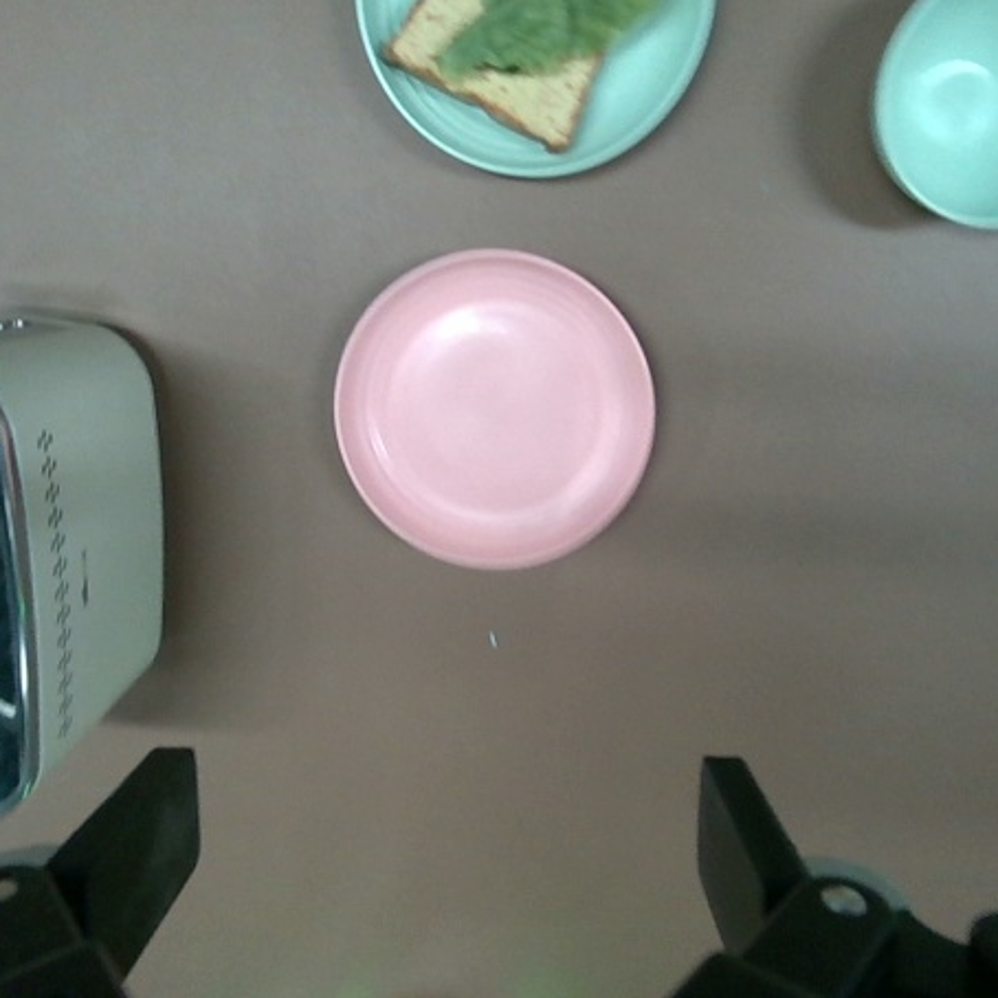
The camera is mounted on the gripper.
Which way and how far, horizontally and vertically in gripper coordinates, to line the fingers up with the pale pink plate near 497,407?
0.2 in right / 2.9 in up
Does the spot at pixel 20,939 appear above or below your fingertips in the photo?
Below
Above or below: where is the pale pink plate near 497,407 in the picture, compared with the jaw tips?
Above
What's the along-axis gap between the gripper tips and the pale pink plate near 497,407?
Approx. 15.3 in
